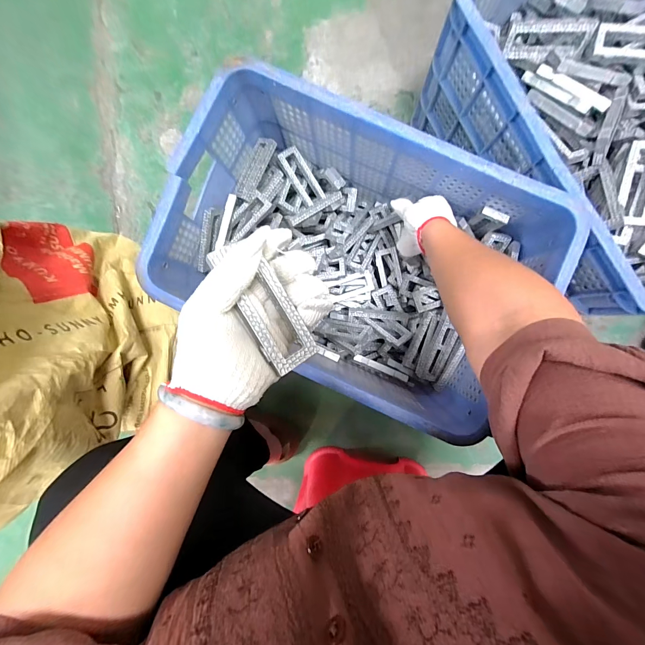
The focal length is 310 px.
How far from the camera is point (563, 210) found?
39.2 centimetres

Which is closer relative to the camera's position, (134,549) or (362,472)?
(134,549)

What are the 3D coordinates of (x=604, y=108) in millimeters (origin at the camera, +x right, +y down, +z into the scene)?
(394, -300, 430)

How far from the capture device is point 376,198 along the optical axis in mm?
614

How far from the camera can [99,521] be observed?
19.6 centimetres

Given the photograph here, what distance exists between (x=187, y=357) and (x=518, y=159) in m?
0.518

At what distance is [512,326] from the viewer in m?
0.257

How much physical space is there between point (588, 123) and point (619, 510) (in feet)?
1.753

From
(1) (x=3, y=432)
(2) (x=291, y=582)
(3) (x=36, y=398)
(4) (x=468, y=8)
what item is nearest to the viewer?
(2) (x=291, y=582)

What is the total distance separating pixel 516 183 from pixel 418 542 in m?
0.415

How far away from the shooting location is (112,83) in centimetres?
70.7

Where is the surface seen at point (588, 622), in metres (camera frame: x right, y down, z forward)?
(0.103, 0.116, 0.118)

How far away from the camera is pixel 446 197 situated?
48.6 centimetres

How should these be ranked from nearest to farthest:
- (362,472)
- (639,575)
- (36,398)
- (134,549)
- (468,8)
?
(639,575), (134,549), (36,398), (468,8), (362,472)

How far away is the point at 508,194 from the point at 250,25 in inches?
27.13

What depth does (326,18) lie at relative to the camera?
67.6 cm

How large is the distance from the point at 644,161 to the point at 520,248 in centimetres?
17.0

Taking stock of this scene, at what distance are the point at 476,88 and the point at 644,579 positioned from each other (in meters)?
0.558

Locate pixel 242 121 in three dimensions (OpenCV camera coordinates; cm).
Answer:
(-12.8, -32.1, 49.0)

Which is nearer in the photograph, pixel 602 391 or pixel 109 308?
pixel 602 391

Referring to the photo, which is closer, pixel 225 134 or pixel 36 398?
pixel 36 398

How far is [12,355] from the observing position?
0.320 metres

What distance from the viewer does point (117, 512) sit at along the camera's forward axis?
0.651 ft
